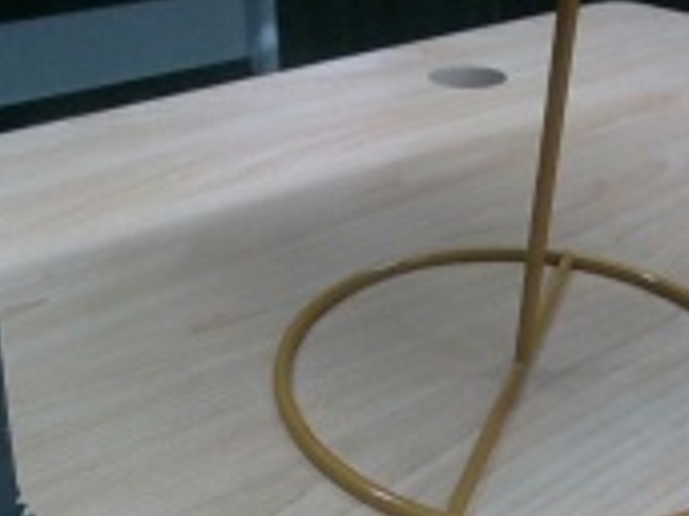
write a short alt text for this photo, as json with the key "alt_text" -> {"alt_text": "a gold-coloured wire stand with a ring base on a pale wooden tabletop"}
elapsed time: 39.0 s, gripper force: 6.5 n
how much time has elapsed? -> 39.0 s have elapsed.
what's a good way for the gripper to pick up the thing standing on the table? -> close the fingers gently around the thin vertical part and lift straight up so it doesn't tip.
depth of pixel (207, 151) -> 46.6 cm.
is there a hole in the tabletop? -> yes, there's a round hole near the far edge.
Pixel (155, 139) and the thin upright rod @ (558, 58): which of them is farther from the lens? -> Pixel (155, 139).
